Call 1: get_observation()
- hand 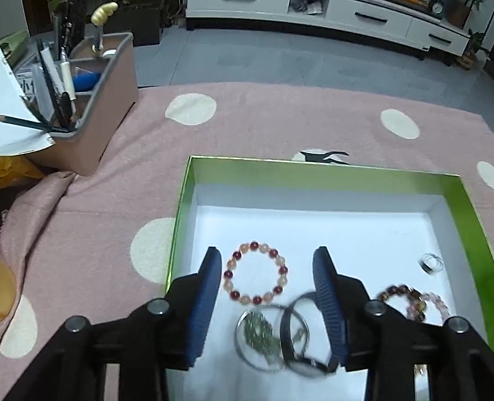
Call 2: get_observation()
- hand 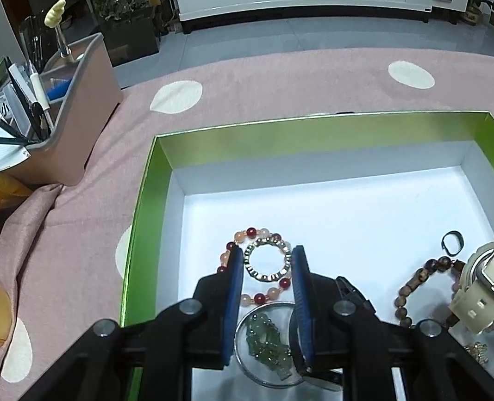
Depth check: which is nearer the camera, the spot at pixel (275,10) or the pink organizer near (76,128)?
The pink organizer near (76,128)
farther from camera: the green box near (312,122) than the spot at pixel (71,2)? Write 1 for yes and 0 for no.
0
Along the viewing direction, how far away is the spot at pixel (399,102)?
Around 29.2 centimeters
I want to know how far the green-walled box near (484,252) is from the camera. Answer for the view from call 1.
Around 19.7 centimeters
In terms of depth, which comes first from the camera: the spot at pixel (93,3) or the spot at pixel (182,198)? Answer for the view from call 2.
The spot at pixel (182,198)
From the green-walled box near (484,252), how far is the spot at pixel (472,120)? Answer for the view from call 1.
Around 41.0 centimeters
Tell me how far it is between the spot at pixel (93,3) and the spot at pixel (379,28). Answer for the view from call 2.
Around 175.6 centimeters
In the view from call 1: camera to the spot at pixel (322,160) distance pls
Around 33.9 centimeters
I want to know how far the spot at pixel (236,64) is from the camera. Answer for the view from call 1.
Around 129.2 centimeters
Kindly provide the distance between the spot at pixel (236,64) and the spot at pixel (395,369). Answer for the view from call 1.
Around 143.2 centimeters
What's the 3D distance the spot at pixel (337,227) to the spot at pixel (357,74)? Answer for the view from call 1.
Around 138.0 centimeters
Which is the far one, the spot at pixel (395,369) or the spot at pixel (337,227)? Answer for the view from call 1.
The spot at pixel (337,227)
